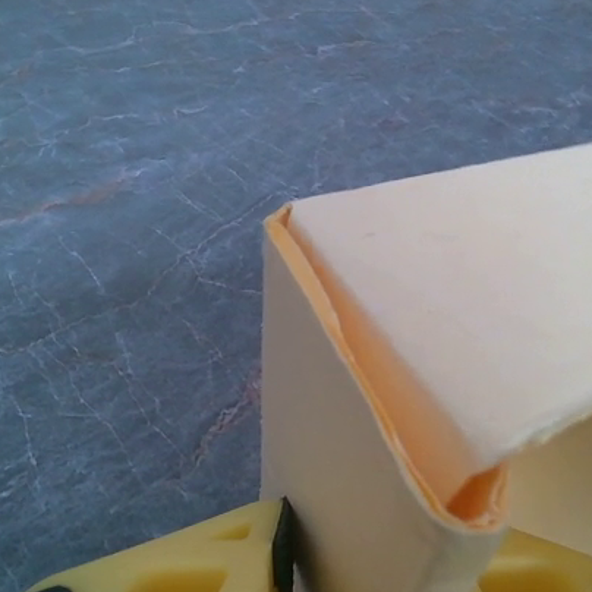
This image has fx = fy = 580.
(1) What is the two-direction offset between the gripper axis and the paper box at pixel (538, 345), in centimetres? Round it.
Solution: 2 cm to the right, 5 cm up
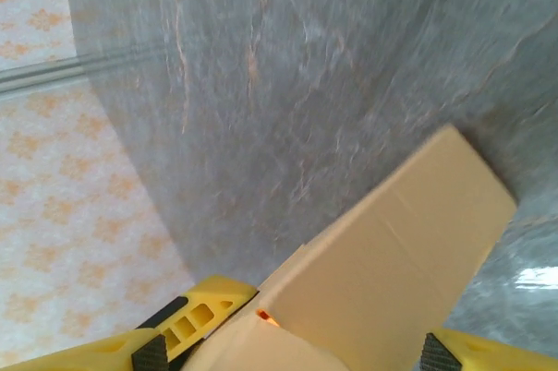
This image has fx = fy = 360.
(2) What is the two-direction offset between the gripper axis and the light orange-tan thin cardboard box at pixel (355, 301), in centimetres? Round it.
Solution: 2 cm to the right, 0 cm up
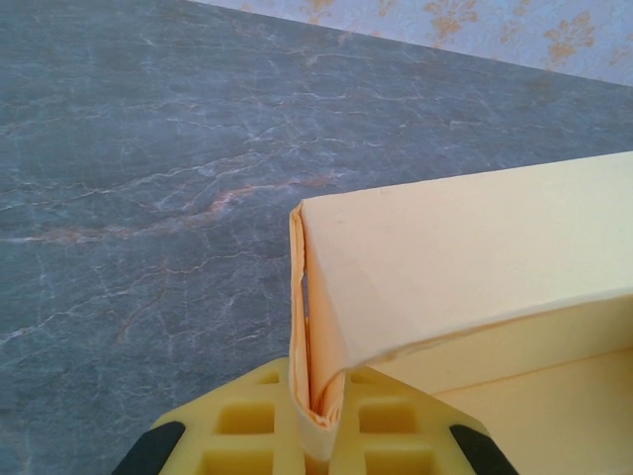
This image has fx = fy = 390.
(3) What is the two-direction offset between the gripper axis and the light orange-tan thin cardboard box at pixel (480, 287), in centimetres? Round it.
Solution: 3 cm to the right, 3 cm up
